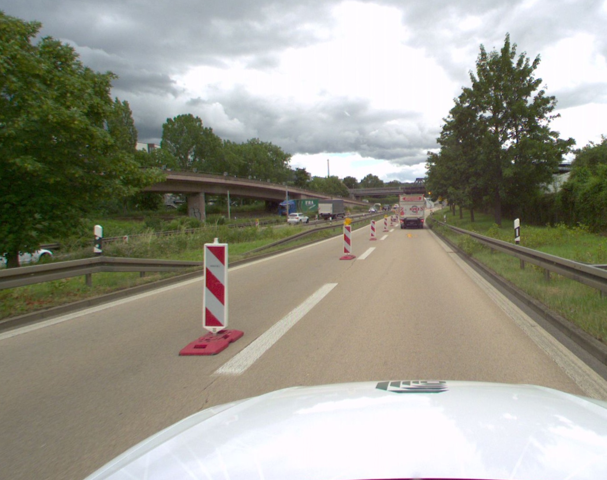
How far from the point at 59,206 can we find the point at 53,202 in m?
0.45

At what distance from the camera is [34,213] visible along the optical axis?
1461cm

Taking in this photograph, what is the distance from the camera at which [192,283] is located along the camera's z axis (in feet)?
38.2

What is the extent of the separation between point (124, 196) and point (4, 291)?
7.41 metres

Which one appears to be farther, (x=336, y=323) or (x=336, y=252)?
(x=336, y=252)

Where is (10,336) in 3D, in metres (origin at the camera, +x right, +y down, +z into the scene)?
(-3.86, 1.28, 7.13)

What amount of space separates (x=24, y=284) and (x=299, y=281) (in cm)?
517

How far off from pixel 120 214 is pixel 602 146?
6965 centimetres

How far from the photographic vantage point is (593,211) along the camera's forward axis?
1960cm

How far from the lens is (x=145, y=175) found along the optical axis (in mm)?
15712

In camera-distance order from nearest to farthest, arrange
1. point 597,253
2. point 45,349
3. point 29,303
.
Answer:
point 45,349
point 29,303
point 597,253

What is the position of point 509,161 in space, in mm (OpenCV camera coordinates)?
(12829, -4778, 24443)

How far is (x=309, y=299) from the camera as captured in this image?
28.0 feet

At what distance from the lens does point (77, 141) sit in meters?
13.9

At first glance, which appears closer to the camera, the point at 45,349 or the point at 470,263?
the point at 45,349

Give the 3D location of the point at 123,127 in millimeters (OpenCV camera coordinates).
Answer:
(-5768, -3778, 16168)

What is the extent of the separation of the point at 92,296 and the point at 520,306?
26.4 feet

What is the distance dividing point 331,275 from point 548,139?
888 inches

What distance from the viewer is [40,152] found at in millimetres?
14634

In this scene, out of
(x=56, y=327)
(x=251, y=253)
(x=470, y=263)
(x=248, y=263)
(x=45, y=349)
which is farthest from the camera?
(x=251, y=253)

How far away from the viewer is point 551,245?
44.8ft

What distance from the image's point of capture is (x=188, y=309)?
27.1ft

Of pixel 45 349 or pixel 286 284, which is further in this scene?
pixel 286 284
